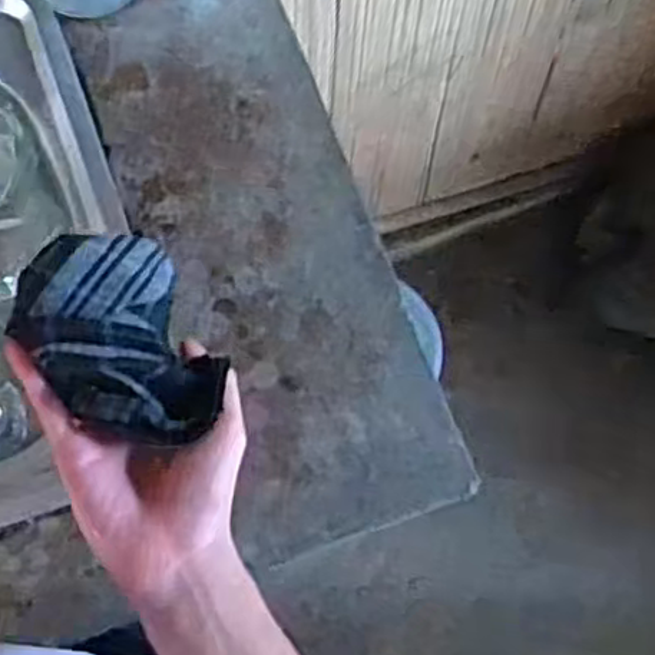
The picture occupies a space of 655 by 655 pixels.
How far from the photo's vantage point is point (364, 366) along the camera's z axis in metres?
0.65

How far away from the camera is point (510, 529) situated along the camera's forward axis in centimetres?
153.6

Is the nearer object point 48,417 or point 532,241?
point 48,417

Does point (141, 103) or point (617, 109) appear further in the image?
point (617, 109)

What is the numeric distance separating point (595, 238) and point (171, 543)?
122.1 centimetres

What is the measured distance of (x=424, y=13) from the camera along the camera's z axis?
1.03 metres

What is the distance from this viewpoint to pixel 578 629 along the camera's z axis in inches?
59.91

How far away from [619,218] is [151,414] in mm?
1205

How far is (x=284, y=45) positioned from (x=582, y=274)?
1001mm

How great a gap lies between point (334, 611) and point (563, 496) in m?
0.40

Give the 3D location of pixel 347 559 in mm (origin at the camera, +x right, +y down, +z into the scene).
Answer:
(25, 350, 1473)

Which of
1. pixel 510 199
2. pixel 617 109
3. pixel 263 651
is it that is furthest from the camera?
pixel 510 199

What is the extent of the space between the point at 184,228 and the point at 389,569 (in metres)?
0.98

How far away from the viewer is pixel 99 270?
0.50 metres

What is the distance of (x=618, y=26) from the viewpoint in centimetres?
119.9

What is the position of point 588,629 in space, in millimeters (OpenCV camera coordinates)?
(386, 450, 1522)

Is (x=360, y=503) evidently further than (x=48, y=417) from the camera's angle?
Yes

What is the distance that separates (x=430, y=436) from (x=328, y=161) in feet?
0.68

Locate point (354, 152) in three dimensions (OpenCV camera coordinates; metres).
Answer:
(0.036, -0.237, 1.240)

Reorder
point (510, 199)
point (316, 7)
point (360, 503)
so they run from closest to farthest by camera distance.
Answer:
point (360, 503) → point (316, 7) → point (510, 199)

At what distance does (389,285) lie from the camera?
0.66 meters

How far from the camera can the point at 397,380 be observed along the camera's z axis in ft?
2.13

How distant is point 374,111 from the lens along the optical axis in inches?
45.91
